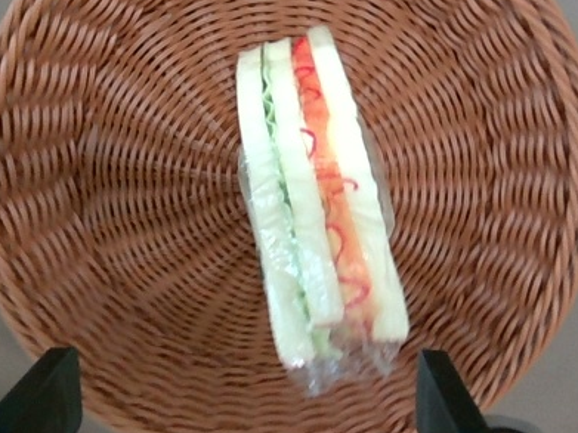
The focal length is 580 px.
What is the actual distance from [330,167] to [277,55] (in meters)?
0.060

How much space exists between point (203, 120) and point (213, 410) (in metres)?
0.154

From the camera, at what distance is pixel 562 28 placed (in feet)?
0.790

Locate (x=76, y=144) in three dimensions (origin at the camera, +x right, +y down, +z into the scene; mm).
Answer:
(-112, -38, 301)

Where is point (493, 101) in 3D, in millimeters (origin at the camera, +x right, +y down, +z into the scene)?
(103, -58, 285)

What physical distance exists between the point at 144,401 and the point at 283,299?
138 mm

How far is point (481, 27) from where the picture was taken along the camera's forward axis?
0.263 meters

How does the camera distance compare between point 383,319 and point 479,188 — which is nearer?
point 383,319

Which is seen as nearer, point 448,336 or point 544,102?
point 544,102

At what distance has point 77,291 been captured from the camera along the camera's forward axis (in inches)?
12.00

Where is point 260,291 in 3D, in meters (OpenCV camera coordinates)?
(-0.015, 0.040, 0.316)

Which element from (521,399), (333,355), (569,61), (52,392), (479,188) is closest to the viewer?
(52,392)

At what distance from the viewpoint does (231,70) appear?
0.952 ft

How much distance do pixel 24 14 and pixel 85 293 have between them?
143 millimetres

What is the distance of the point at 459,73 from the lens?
0.289m

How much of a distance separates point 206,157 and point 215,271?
63mm

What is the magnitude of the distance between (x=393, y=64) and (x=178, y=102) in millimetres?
113

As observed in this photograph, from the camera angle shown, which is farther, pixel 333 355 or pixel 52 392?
pixel 333 355

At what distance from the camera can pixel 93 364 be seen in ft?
0.975

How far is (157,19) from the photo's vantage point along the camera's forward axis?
11.27 inches

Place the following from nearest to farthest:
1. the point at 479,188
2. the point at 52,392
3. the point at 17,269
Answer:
the point at 52,392
the point at 17,269
the point at 479,188

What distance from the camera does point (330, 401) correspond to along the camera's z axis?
1.048ft

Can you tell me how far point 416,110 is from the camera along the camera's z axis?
0.289 m
